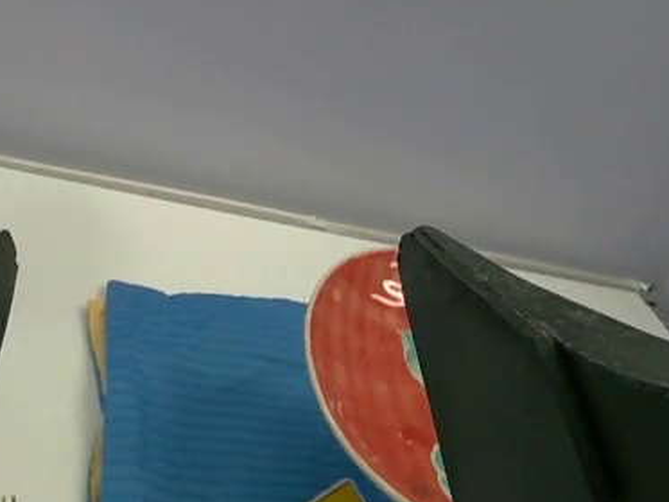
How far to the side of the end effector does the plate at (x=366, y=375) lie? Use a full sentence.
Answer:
Measured sideways from the fingers, the position of the plate is 9.1 cm to the right.
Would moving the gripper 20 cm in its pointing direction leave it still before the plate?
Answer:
nope
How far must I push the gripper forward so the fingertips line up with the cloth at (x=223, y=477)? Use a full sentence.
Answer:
The gripper's remaining advance to be level with the cloth is 6.2 cm.
